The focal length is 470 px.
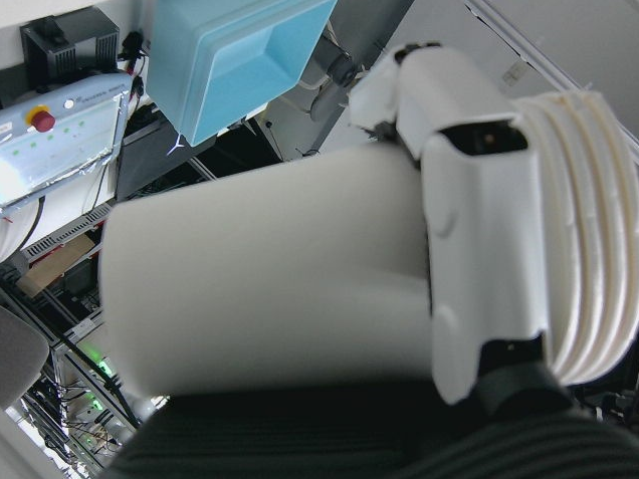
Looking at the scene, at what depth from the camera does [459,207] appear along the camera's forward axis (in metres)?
0.08

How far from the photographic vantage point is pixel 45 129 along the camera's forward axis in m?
0.65

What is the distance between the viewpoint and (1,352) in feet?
4.12

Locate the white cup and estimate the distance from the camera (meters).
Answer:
(270, 270), 0.105 meters

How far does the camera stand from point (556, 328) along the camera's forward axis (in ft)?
0.31

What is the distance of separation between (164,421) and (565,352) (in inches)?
3.50

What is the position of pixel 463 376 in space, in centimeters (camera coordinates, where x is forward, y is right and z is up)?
(8.3, 2.6, -2.5)

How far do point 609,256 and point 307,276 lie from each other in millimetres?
61

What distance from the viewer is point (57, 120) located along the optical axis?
2.193ft

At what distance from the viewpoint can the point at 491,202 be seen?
3.01 inches

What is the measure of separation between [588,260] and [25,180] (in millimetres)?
809

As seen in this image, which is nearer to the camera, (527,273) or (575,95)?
(527,273)

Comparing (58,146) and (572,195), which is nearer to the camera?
(572,195)

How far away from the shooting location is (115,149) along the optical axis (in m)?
0.85

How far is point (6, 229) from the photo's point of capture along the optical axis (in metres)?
0.87

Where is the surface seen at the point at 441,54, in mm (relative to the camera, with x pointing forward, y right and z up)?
(101, 27, 40)

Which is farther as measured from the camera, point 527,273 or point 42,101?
point 42,101

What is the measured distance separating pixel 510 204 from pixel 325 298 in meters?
0.04
